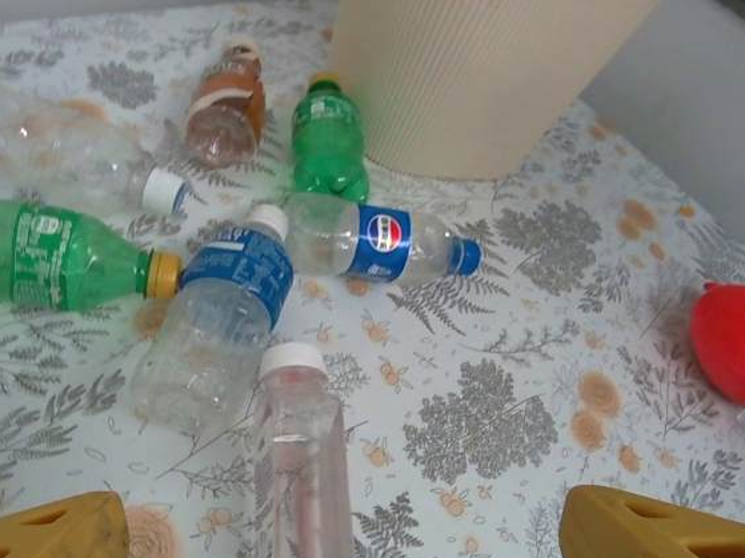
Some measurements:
[INFO] the small green bottle at (328, 140) left/right from fingers: 1cm left
[INFO] camera-to-small green bottle at (328, 140) distance: 41cm
